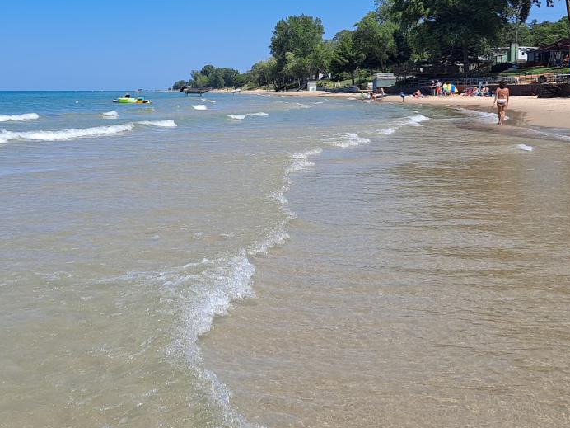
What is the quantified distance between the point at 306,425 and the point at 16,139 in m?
24.0

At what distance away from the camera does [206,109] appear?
63.2 m

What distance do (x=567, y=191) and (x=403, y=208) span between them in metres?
3.23

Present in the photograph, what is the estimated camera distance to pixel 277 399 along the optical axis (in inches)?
139

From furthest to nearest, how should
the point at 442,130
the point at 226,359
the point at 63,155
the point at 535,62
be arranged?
the point at 535,62
the point at 442,130
the point at 63,155
the point at 226,359

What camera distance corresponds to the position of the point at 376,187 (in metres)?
11.2

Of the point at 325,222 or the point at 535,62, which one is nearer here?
the point at 325,222

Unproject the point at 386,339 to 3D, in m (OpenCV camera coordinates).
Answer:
(0.69, 0.86, 4.41)

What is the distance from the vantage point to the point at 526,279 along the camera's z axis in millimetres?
5827

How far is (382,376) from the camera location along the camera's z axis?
3827mm

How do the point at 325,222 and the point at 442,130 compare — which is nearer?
the point at 325,222

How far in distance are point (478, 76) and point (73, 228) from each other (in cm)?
6715

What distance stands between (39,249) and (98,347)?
3070mm

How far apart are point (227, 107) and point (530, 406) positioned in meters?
65.9

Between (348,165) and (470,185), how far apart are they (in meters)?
3.66

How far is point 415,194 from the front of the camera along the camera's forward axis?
10.6 m

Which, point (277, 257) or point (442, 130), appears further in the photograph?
point (442, 130)

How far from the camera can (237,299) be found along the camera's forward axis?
5.17m

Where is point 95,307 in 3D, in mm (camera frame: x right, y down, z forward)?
(-1516, 744, 4966)

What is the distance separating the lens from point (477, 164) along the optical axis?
1473 cm

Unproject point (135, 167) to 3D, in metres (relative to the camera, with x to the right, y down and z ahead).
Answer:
(-3.51, -1.08, 14.47)

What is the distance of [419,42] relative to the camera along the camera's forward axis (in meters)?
70.3

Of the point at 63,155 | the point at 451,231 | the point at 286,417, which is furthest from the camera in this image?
the point at 63,155
